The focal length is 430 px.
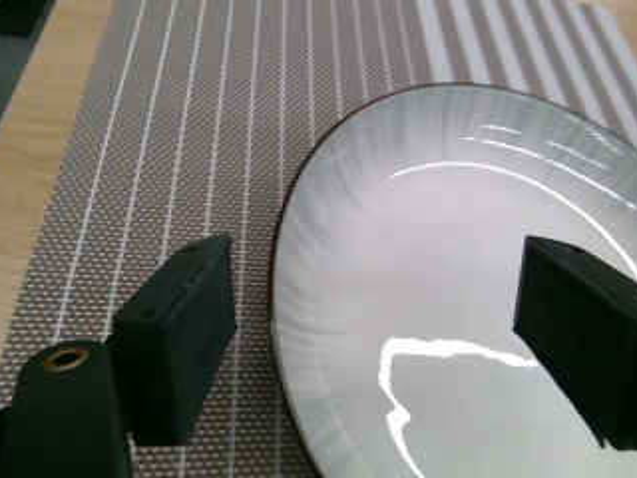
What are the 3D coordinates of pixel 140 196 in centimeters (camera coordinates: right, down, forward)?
(-6.1, -1.5, 15.2)

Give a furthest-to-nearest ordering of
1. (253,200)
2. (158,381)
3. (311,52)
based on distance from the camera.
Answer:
1. (311,52)
2. (253,200)
3. (158,381)

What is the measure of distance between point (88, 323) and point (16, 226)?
0.133 ft

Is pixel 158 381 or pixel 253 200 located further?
pixel 253 200

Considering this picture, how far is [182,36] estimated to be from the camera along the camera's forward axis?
191 mm

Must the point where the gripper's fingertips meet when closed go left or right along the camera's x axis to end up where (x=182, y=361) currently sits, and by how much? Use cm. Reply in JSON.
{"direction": "left", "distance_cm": 3.7}

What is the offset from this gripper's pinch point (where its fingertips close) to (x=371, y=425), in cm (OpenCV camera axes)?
(0.1, 4.7, 1.3)

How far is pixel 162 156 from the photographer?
16.1cm

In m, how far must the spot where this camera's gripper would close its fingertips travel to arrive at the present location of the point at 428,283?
0.053

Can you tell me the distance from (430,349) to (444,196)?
0.212ft

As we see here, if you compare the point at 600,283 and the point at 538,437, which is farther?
the point at 538,437

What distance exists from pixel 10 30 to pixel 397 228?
119.4 cm

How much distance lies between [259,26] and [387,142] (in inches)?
3.69

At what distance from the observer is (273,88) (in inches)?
7.38

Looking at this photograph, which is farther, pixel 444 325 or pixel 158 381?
pixel 444 325

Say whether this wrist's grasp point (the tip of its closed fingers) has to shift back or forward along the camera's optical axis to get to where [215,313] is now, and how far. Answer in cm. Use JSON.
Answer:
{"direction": "back", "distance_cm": 2.7}

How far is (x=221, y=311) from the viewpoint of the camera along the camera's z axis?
0.089m

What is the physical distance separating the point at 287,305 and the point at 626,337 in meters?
0.077

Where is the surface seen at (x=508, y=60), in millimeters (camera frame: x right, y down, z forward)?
(106, -99, 234)

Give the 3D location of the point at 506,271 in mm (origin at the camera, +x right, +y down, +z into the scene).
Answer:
(75, 13, 168)

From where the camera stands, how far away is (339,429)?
0.118 metres

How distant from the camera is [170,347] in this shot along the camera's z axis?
0.066m

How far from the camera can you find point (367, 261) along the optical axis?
0.155m

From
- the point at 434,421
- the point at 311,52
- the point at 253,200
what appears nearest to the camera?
the point at 434,421

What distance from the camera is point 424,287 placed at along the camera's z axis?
0.515 feet

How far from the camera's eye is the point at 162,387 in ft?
0.220

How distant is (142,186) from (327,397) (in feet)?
0.313
